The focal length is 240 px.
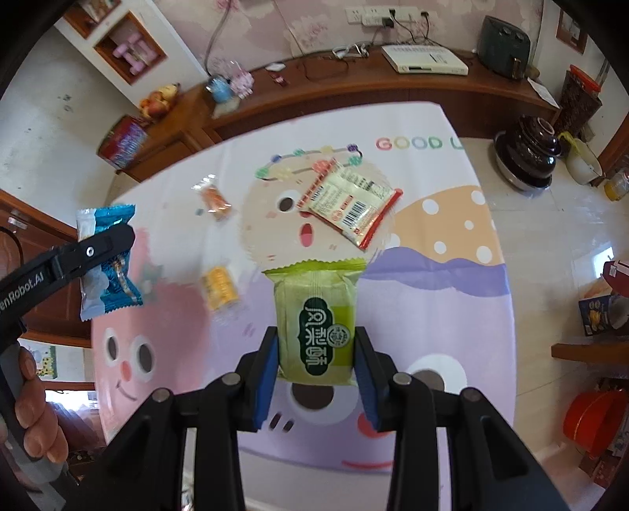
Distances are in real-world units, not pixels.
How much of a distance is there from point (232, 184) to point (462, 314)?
299 mm

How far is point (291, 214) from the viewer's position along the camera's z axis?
0.248 m

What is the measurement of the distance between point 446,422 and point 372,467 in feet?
0.550

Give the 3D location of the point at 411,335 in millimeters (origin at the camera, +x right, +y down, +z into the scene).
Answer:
(83, 56, 191)

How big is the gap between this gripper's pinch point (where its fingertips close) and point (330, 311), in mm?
28

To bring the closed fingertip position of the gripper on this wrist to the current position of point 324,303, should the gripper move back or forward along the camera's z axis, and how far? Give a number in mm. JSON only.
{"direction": "back", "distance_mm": 20}

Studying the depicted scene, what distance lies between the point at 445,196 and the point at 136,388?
0.475 m

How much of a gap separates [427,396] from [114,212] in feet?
0.661

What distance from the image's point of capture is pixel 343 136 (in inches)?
10.24

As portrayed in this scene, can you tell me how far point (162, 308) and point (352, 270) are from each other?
27.4 cm

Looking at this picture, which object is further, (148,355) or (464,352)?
(148,355)

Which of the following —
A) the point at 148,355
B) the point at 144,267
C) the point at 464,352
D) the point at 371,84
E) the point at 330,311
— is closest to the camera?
the point at 330,311

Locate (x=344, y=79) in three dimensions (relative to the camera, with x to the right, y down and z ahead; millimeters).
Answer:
(111, -736, 705)

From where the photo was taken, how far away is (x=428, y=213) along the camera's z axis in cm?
21.2

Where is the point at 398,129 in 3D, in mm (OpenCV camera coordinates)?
(101, -173, 245)

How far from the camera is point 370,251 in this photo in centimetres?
21.8

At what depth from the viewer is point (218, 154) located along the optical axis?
309mm

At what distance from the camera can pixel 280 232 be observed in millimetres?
246

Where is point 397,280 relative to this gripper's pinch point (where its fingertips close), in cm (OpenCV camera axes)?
(7.2, -2.7, 7.6)

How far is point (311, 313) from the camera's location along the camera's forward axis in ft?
0.359

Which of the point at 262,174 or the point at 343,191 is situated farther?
the point at 262,174

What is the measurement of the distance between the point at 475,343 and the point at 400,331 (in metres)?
0.074

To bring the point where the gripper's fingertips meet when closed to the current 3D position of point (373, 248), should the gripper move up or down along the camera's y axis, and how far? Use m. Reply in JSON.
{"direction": "up", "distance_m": 0.057}

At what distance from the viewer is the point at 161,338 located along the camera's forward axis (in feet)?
0.842

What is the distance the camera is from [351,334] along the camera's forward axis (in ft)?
0.359

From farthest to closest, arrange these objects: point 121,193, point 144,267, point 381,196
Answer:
point 121,193 → point 144,267 → point 381,196
